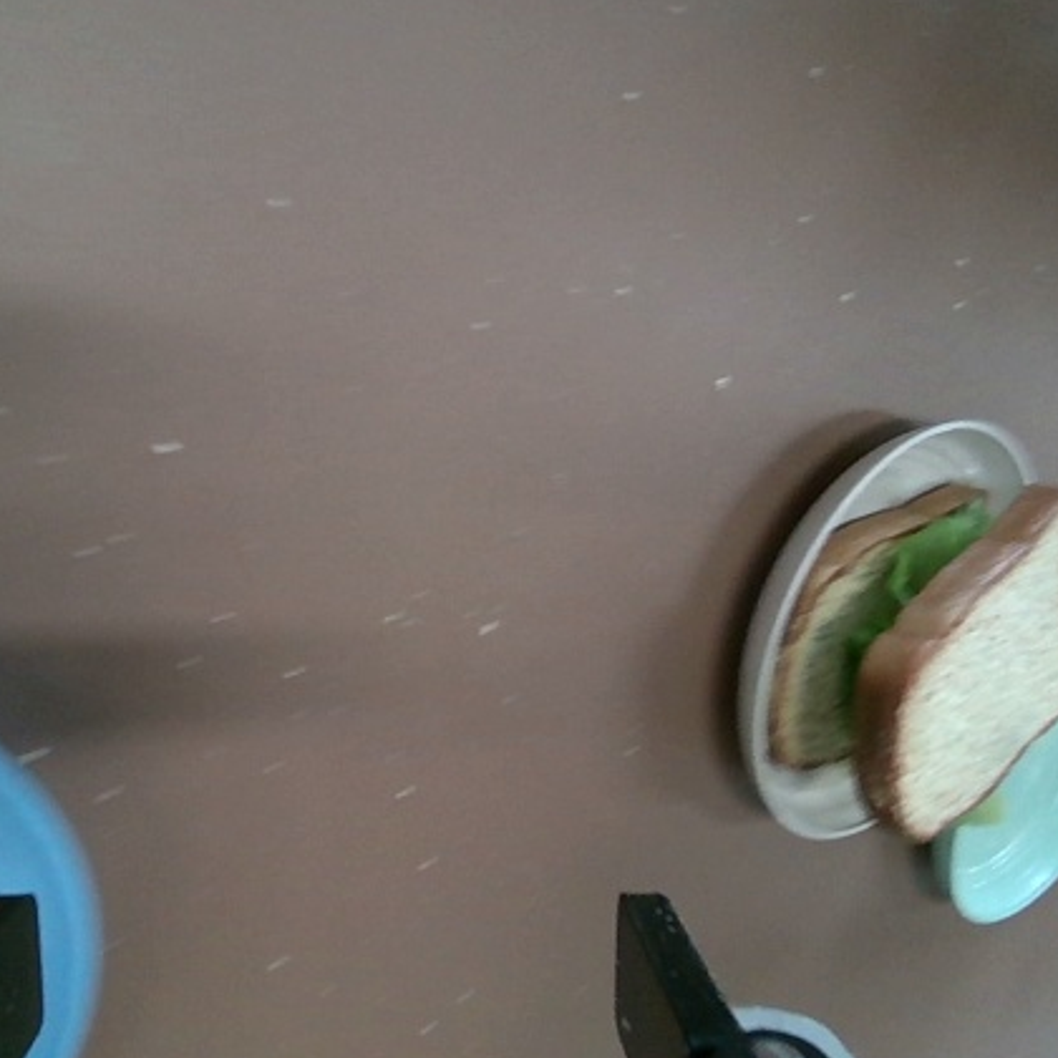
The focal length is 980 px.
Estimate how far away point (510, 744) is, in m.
0.361
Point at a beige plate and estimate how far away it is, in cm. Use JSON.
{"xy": [812, 802], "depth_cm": 45.7}
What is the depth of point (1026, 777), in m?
0.598
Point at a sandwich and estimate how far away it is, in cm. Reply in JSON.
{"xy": [955, 661], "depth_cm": 36.8}
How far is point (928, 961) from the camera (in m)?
0.617
